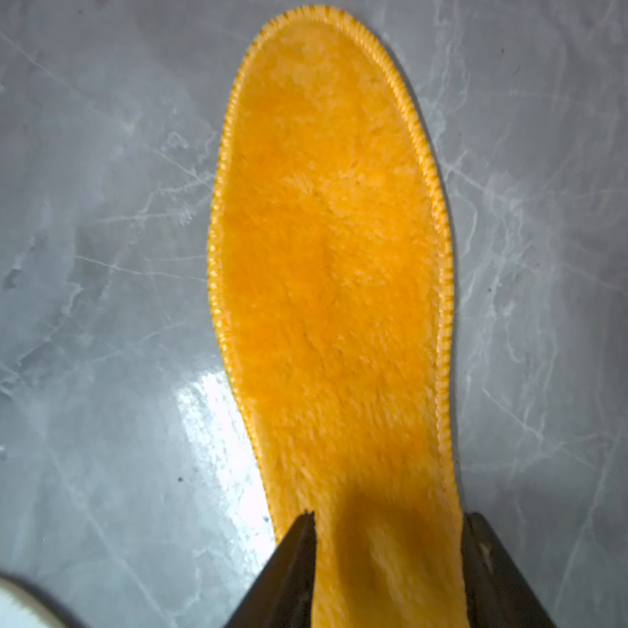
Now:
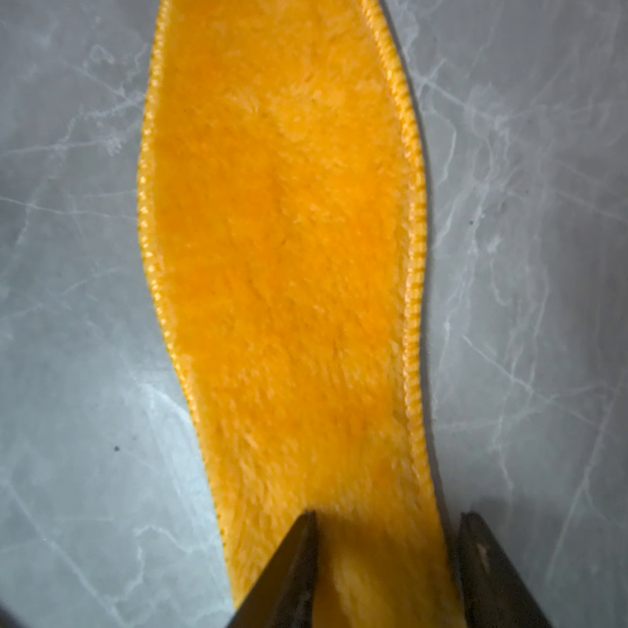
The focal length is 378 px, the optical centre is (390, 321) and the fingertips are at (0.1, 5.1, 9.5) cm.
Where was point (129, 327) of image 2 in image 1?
[193, 373]
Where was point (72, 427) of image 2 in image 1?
[142, 459]
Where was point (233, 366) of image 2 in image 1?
[291, 408]
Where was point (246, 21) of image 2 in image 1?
[301, 117]
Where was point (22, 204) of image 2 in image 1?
[106, 265]
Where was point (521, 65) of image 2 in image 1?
[533, 156]
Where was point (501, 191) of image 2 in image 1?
[516, 264]
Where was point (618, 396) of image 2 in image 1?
[617, 444]
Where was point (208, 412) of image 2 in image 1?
[270, 448]
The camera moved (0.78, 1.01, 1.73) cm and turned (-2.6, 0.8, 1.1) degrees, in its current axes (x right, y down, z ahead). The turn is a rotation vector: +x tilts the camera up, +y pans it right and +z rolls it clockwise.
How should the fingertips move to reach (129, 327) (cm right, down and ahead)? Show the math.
Same point in image 1: (193, 373)
Lens distortion: small
With the camera's turn undone = (193, 373) rotated by (2.6, -0.8, -1.1) degrees = (188, 360)
Disparity in x = 188 − 129 = 59 px
Pixels from centre = 188 − 390 = -202 px
Depth = (focal length × move right − pixels from centre × move ahead) / disparity = (378 × 0.78 − (-202) × 1.73) / 59 = (294.84 − (-349.46)) / 59 = 644.3 / 59 = 10.9 cm
Right of the camera = (x − centre x) × depth / focal length = (129 − 390) × 10.9 / 378 = -7.5 cm
Down from the camera = (y − centre y) × depth / focal length = (327 − 321) × 10.9 / 378 = 0.2 cm
Offset = (right, down, depth) − fingertips = (-7.5, 0.2, 10.9) − (0.1, 5.1, 9.5) = (-7.6, -4.9, 1.4) cm
Between the fingers? no
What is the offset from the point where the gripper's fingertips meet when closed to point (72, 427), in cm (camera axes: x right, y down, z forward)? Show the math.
Same point in image 1: (142, 459)
Lens distortion: small
With the camera's turn undone = (142, 459) rotated by (2.6, -0.8, -1.1) degrees = (141, 446)
Disparity in x = 141 − 72 = 69 px
Pixels from centre = 141 − 390 = -249 px
Depth = (focal length × move right − pixels from centre × move ahead) / disparity = (378 × 0.78 − (-249) × 1.73) / 69 = (294.84 − (-430.77)) / 69 = 725.61 / 69 = 10.5 cm
Right of the camera ≈ -8.8 cm
Down from the camera ≈ 2.7 cm
Offset = (right, down, depth) − fingertips = (-8.8, 2.7, 10.5) − (0.1, 5.1, 9.5) = (-8.9, -2.4, 1.0) cm
Between the fingers? no
